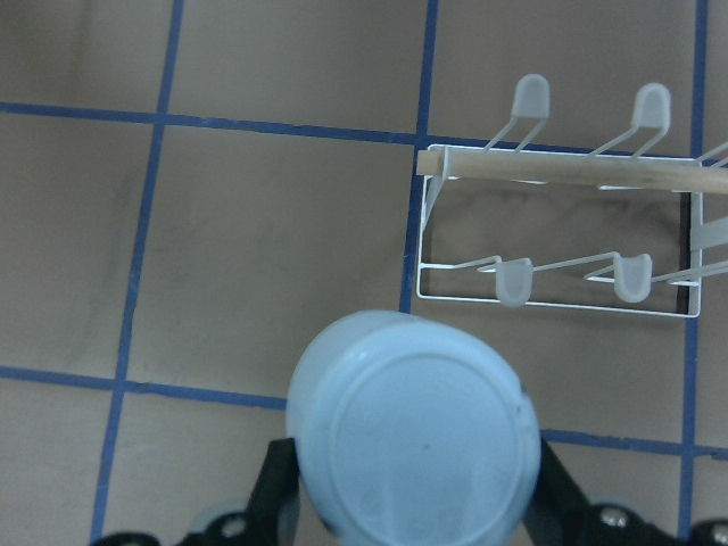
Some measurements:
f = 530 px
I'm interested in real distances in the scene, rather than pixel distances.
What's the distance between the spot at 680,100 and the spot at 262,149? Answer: 37 cm.
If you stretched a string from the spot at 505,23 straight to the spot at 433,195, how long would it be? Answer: 21 cm.
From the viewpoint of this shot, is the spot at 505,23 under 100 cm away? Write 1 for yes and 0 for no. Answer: 1
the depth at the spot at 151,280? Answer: 47 cm.
